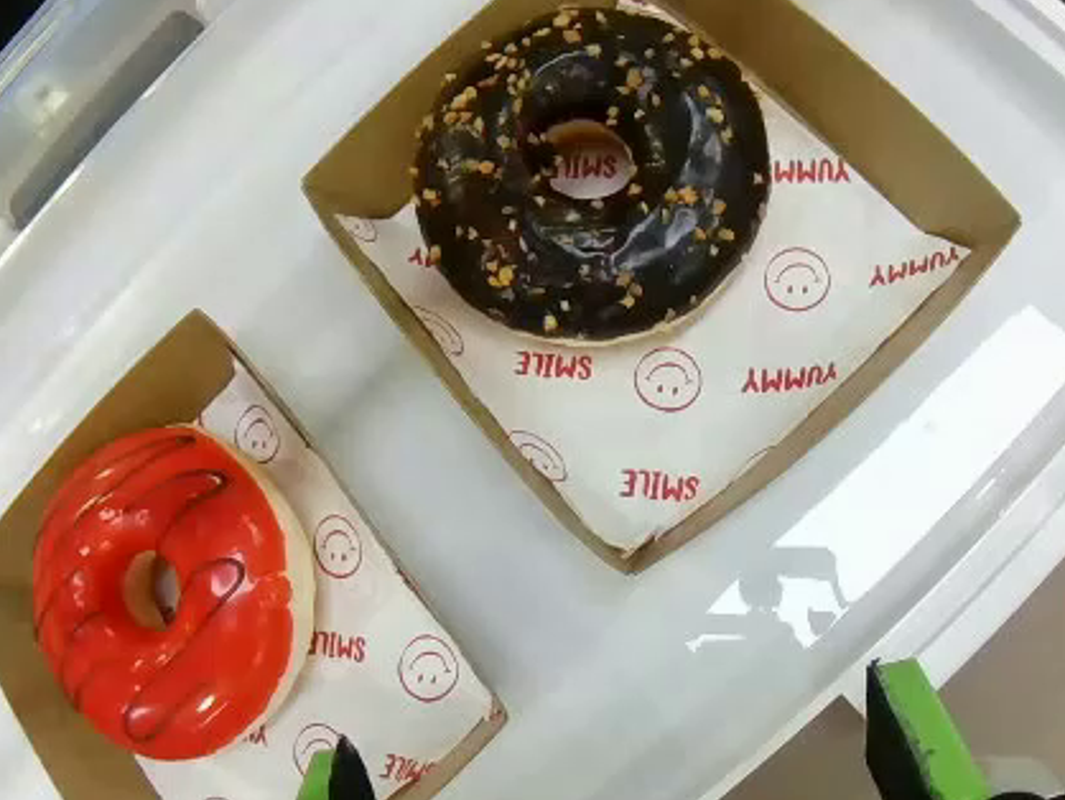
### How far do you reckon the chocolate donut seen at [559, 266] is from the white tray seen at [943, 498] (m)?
0.114 metres

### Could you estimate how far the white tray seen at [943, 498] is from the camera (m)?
0.218 metres

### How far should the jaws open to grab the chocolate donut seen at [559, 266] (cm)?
9.0 centimetres

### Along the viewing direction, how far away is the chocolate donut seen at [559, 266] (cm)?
22.0 centimetres

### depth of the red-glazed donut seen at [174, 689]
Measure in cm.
22.9 centimetres

